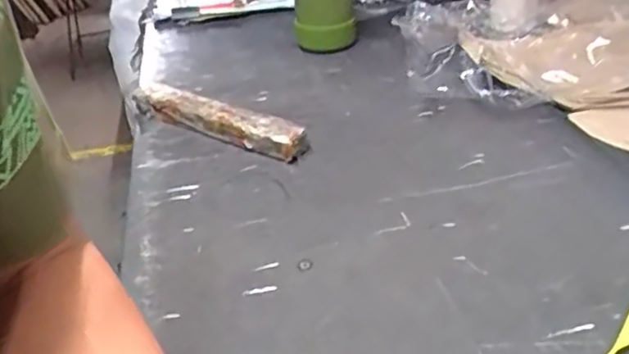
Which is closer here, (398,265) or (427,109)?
(398,265)

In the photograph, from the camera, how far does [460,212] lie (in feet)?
2.02

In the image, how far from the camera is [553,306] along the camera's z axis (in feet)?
1.66

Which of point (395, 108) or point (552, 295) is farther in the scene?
point (395, 108)

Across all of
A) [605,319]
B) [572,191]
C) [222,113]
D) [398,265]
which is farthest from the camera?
[222,113]

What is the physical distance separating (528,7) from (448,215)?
0.72 meters

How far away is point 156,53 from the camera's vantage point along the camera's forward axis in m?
1.09

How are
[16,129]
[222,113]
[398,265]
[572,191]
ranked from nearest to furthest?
1. [16,129]
2. [398,265]
3. [572,191]
4. [222,113]

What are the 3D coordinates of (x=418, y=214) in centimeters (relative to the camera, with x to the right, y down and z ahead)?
(10.0, 3.6, 62.6)

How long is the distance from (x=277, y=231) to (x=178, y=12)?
2.421 ft

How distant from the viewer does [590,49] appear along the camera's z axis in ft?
3.04

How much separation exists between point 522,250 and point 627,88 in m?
0.34

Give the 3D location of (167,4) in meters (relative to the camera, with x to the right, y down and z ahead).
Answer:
(-0.398, -0.466, 1.761)

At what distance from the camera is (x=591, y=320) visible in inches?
19.09

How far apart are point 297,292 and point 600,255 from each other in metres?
0.25

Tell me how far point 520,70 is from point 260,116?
373 mm

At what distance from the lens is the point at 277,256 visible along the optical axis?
593mm

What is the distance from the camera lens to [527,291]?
52.7 centimetres

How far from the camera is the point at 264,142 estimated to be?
29.43 inches

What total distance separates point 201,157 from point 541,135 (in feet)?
1.27

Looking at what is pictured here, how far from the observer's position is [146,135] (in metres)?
0.82

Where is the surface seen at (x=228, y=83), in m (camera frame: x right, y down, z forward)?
(-0.131, -0.141, 0.989)

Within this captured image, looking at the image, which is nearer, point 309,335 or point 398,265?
point 309,335
